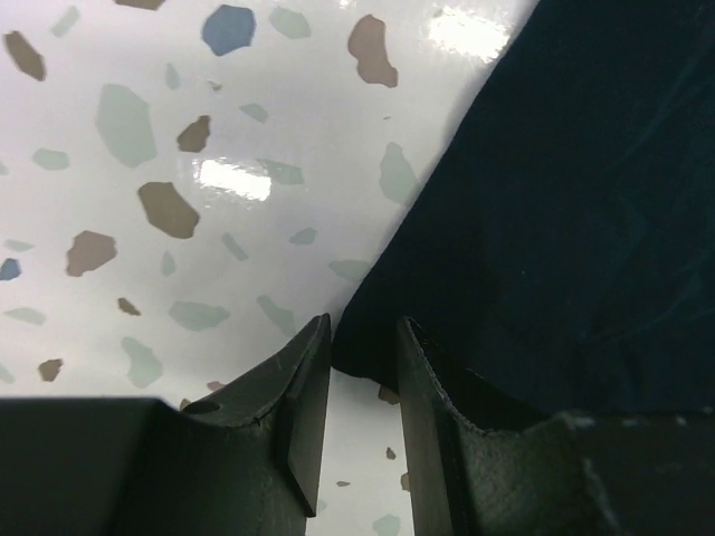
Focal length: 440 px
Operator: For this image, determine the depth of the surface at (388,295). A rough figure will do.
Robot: Roughly 0.15 meters
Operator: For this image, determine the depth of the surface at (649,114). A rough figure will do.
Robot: Roughly 0.12 meters
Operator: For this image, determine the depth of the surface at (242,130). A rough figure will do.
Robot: Roughly 0.13 meters
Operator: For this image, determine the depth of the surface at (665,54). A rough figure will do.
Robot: Roughly 0.12 meters
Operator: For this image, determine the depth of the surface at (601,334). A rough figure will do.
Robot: Roughly 0.15 meters
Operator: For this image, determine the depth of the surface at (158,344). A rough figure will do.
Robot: Roughly 0.16 meters
